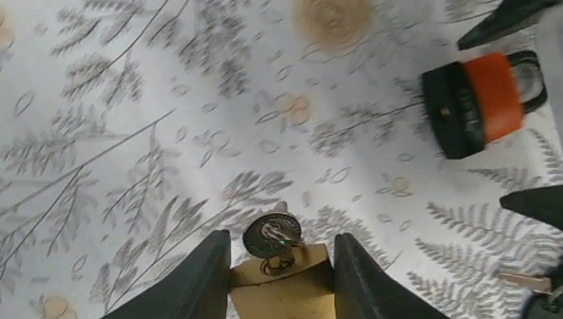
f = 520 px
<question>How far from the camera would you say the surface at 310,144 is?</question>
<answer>25.9 cm</answer>
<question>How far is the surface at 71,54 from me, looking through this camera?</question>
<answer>23.9 cm</answer>
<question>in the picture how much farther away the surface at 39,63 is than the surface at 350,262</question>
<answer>12.1 cm</answer>
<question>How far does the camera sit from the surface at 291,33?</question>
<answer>25.7 cm</answer>
